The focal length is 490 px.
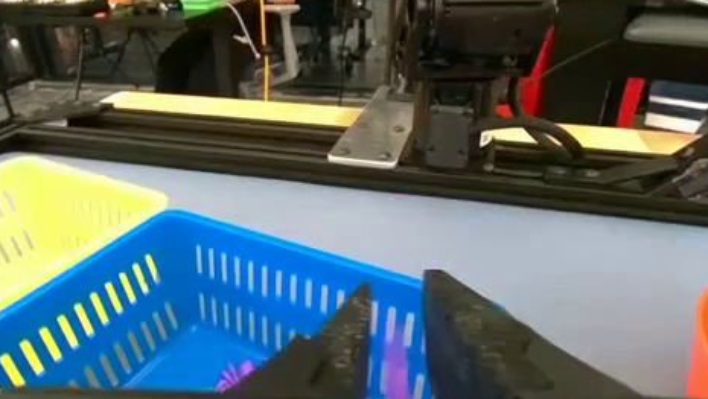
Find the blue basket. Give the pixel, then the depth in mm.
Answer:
[230,314], 218 mm

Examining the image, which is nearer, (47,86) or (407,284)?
(407,284)

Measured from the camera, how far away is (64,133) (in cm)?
41.0

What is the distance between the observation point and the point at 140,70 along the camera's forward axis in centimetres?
345.7

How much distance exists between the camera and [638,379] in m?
0.21

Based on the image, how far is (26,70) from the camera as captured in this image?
10.851 ft

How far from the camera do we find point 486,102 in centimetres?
32.8

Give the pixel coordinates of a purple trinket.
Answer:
[392, 366]

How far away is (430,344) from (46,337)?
5.83 inches

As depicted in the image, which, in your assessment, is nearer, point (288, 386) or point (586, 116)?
point (288, 386)

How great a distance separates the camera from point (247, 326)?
216mm

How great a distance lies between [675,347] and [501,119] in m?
0.17

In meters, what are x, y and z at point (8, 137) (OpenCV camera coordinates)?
(-0.294, -0.052, 0.408)

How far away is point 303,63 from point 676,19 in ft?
10.05

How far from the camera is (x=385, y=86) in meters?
0.50

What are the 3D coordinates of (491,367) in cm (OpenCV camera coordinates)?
(1.8, 2.2, 6.4)

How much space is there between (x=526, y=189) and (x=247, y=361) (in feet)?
0.70

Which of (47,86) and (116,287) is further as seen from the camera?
(47,86)

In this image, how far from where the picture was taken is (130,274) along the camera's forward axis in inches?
7.84
